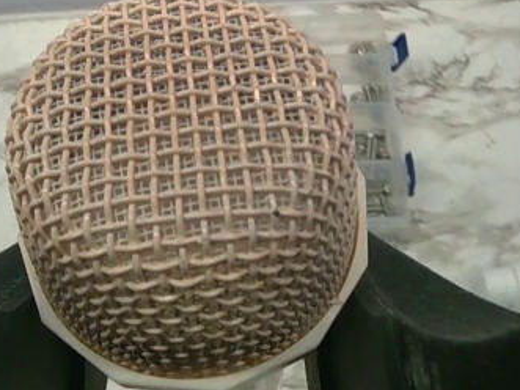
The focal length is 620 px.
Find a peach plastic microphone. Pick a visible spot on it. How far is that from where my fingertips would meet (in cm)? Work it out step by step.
Where the fingertips would meet: pixel (208, 201), depth ≈ 14.9 cm
Peach plastic microphone: pixel (186, 180), depth ≈ 7.7 cm
Forward = object depth - fingertip depth = 7.7 - 14.9 = -7.2 cm
Right of the fingertips ≈ 0.0 cm
Down from the fingertips ≈ -1.2 cm
Total distance = sqrt(forward^2 + right^2 + down^2) = sqrt((-7.2)^2 + 0.0^2 + (-1.2)^2) = 7.3 cm
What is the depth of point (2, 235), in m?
0.505
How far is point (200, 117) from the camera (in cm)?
8.1
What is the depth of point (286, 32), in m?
0.089
